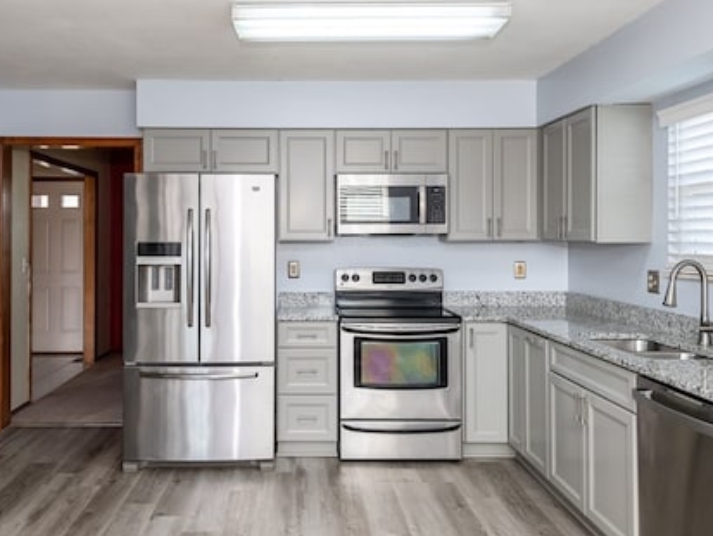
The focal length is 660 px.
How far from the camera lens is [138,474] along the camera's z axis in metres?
3.79

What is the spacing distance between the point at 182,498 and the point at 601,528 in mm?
2036

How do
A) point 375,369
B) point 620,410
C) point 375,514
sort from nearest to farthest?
point 620,410 < point 375,514 < point 375,369

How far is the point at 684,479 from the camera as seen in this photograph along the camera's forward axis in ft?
7.66

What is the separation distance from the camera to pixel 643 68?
310cm

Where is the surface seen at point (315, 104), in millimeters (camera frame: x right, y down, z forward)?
(-277, -1077, 4288)

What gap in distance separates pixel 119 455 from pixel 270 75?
8.43ft

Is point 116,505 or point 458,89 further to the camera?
point 458,89

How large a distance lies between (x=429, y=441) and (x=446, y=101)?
2182 millimetres

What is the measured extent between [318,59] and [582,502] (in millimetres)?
2637

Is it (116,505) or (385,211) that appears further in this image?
(385,211)

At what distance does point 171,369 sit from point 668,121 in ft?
9.95

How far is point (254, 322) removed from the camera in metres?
3.88

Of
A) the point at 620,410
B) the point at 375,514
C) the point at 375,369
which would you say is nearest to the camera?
the point at 620,410

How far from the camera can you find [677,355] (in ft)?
9.79

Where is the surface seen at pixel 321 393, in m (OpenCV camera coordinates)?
(-0.22, 0.77, 4.07)

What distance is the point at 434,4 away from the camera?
2.81 m

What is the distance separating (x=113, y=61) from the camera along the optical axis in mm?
3678

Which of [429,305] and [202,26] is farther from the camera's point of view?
[429,305]

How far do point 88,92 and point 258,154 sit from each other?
1329 mm

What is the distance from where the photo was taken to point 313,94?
14.1 ft

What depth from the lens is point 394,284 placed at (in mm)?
4530

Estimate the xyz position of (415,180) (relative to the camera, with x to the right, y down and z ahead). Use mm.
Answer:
(378, -574, 4332)
